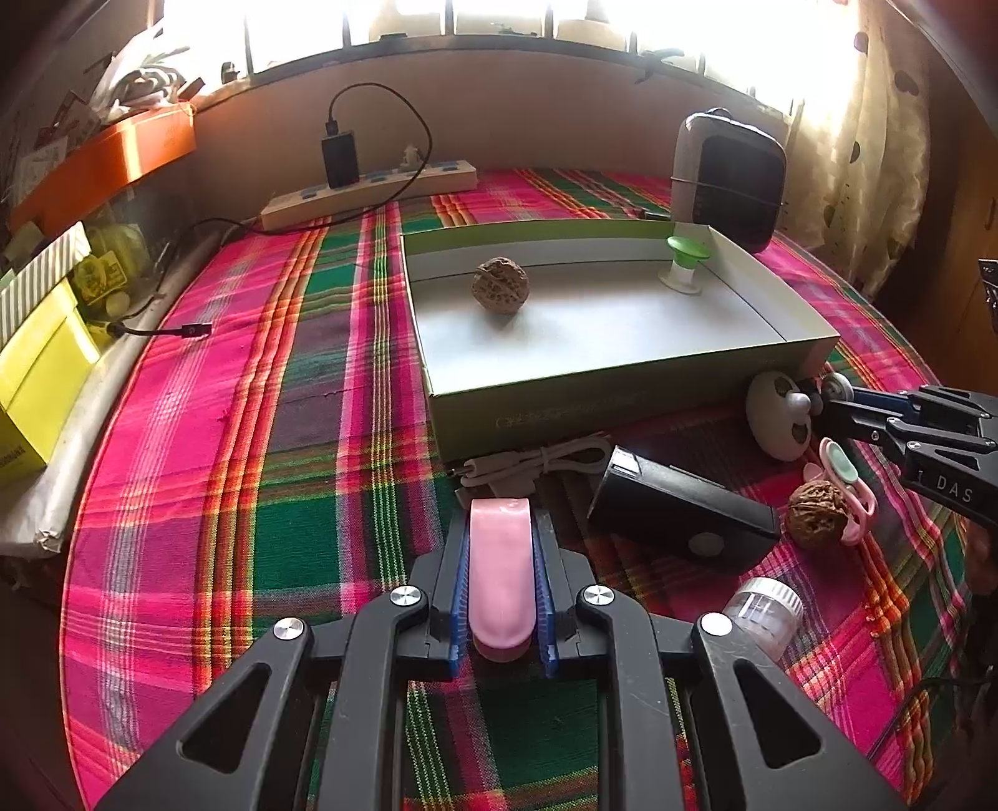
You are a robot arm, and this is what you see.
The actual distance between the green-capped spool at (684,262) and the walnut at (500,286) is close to 136 mm.
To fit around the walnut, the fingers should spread 31 mm.
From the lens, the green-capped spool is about 226 mm away.
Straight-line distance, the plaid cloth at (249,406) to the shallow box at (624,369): 178 mm.
